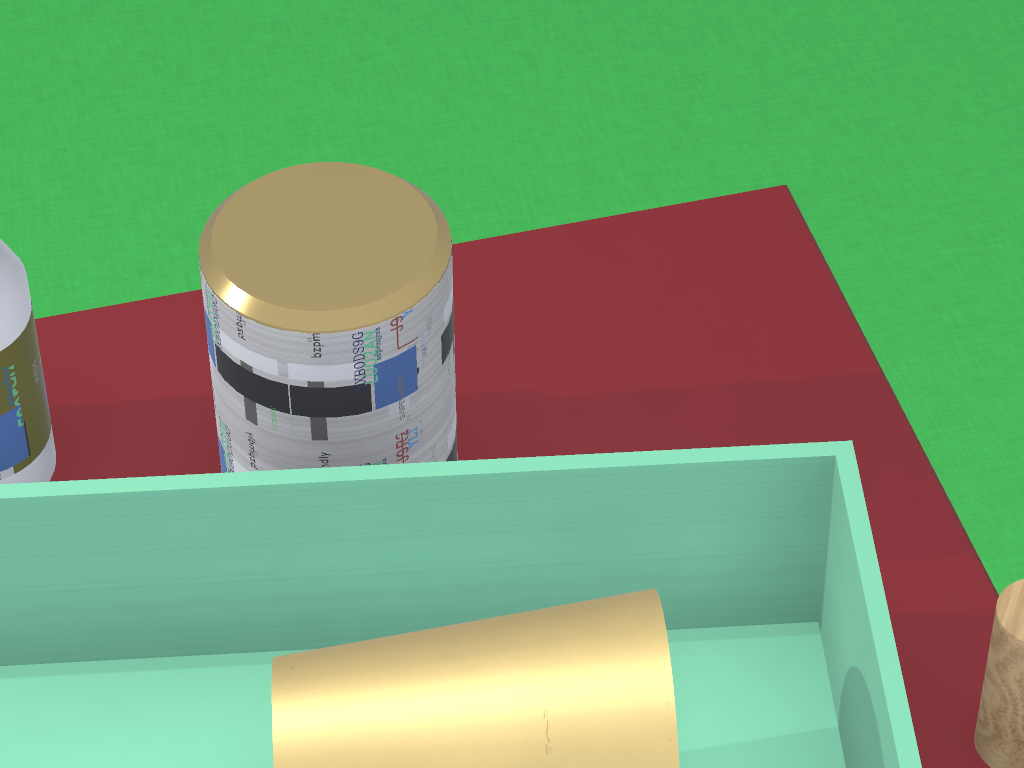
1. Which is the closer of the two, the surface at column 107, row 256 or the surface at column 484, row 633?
The surface at column 484, row 633
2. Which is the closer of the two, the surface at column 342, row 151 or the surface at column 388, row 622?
The surface at column 388, row 622
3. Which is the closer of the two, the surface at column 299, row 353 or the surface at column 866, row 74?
The surface at column 299, row 353
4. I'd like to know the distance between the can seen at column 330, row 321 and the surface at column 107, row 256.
63.1 inches
